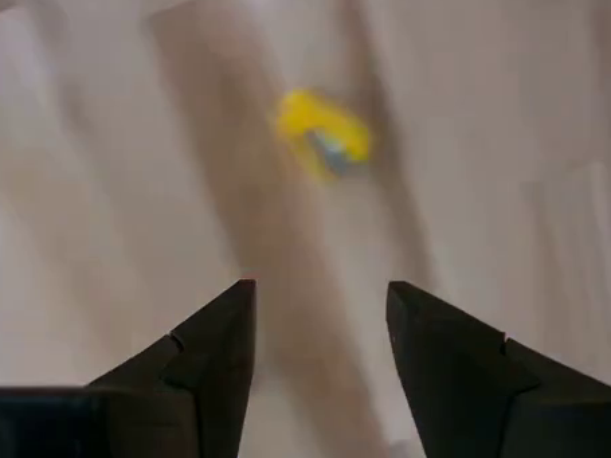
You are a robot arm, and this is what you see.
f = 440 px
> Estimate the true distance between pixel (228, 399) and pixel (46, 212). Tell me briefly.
approx 16.0 centimeters
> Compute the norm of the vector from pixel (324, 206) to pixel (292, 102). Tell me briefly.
About 5.0 centimeters, straight-line.
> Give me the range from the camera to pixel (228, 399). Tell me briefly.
7.4 centimeters.
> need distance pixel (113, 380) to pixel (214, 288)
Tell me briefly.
About 14.7 centimeters, straight-line.
